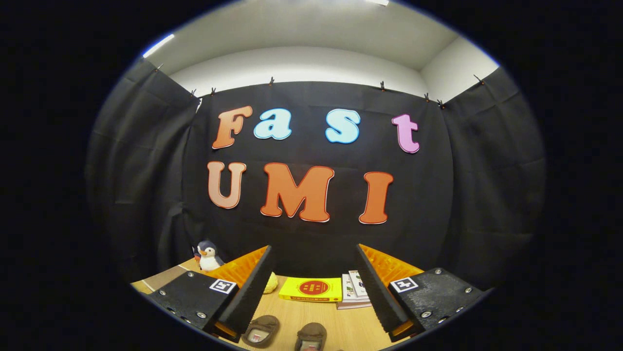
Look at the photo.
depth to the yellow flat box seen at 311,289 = 21.3 in.
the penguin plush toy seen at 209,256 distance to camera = 22.6 in.
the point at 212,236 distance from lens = 34.8 in.
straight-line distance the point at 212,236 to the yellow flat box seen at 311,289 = 31.1 in.
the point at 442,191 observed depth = 31.7 in.
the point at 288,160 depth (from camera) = 34.0 in.
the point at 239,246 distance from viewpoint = 32.9 in.
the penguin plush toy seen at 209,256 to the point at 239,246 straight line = 10.6 in.
